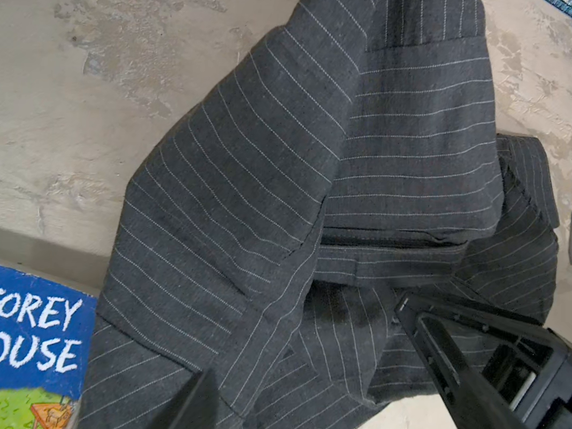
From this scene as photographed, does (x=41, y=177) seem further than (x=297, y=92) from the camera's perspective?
Yes

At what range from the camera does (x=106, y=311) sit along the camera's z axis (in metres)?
0.216

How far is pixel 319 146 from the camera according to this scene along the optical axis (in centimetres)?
17.3

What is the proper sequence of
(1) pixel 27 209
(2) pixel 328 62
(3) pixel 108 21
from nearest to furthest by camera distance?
(2) pixel 328 62
(1) pixel 27 209
(3) pixel 108 21

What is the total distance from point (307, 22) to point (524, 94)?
35.7 centimetres

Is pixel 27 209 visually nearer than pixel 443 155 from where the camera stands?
No

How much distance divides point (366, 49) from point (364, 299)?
0.483ft

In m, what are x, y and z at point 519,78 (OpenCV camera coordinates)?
(0.278, -0.152, 0.381)

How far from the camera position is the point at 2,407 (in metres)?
0.230

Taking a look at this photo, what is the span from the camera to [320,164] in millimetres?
177

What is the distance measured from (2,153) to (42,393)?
155 mm

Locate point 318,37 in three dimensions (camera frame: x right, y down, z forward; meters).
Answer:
(0.015, -0.074, 0.154)

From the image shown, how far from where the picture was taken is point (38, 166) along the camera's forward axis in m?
0.283

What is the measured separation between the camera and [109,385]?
212 millimetres

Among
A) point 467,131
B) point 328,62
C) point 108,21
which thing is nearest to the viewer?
point 328,62

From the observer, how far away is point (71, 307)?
0.788 ft

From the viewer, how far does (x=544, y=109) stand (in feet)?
1.250

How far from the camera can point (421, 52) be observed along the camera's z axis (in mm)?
174

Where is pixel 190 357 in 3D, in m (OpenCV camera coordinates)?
(-0.050, 0.072, 0.214)

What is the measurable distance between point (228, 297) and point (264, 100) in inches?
4.23

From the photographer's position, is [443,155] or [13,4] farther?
[13,4]

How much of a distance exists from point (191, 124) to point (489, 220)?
17.9 centimetres
